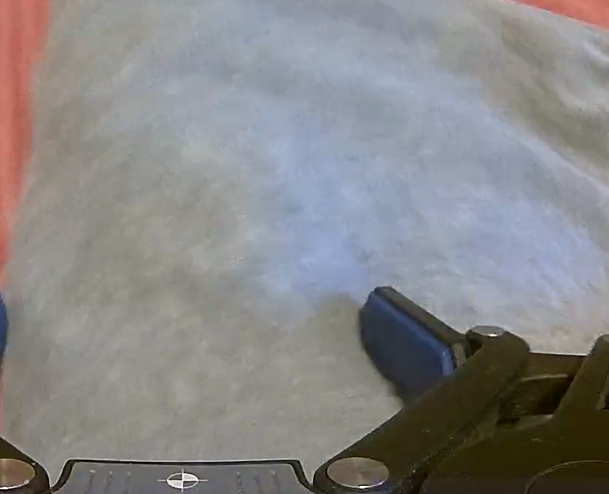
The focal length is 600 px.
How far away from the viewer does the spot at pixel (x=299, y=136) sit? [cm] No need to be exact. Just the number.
18
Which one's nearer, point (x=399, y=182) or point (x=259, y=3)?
point (x=399, y=182)
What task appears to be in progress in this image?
Possibly handling or folding fabric
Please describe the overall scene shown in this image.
A piece of soft, greyish fabric fills most of the view, with a reddish-pink surface visible along the left edge and in the upper right corner. At the bottom are parts of a black mechanical gripper with blue pads and a small black-and-white circular mark on its base.
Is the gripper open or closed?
Open
